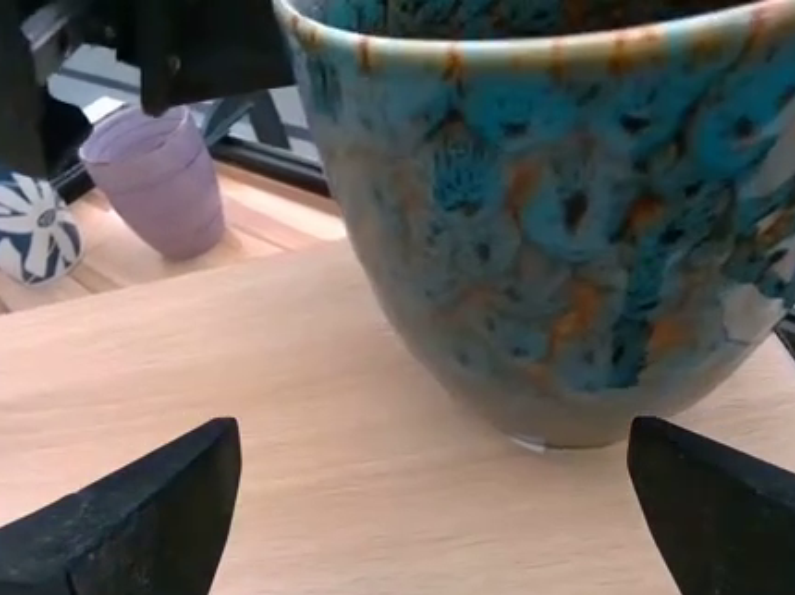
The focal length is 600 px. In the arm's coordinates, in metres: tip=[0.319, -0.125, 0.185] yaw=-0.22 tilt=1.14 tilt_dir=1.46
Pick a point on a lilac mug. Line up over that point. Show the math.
Lilac mug: at (159, 176)
Going straight down, the gripper lands at: (478, 564)
Offset right in the picture ≈ -0.206 m
Offset up in the picture ≈ 0.327 m
Picture right, in the arm's axes = (cos(yaw), sin(yaw)) = (cos(-0.22), sin(-0.22)) = (0.976, -0.218)
Picture up, in the arm's axes = (-sin(yaw), cos(yaw)) = (0.218, 0.976)
Move = offset right × picture right + offset up × picture up = -0.206 × (0.976, -0.218) + 0.327 × (0.218, 0.976) = (-0.130, 0.364) m
New position = tip + move = (0.319, -0.125) + (-0.130, 0.364) = (0.189, 0.239) m
Distance to move = √((-0.130)² + 0.364²) = 0.387 m
Lined up already (within 0.02 m)? 0.387 ≥ 0.02, so no
